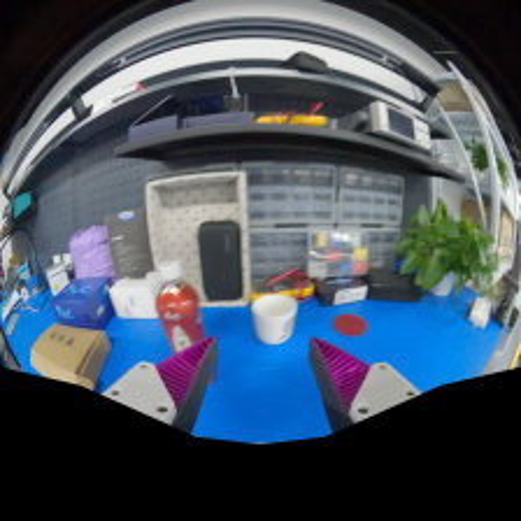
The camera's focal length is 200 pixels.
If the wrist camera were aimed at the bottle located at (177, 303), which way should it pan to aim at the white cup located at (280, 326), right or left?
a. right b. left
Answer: a. right
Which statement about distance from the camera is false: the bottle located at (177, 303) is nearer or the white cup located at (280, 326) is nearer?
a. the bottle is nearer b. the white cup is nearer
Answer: b. the white cup is nearer
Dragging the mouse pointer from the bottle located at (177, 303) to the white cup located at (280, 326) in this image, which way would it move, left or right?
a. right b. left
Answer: a. right
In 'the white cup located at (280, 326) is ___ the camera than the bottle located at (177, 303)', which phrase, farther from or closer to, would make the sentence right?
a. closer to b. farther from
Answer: b. farther from
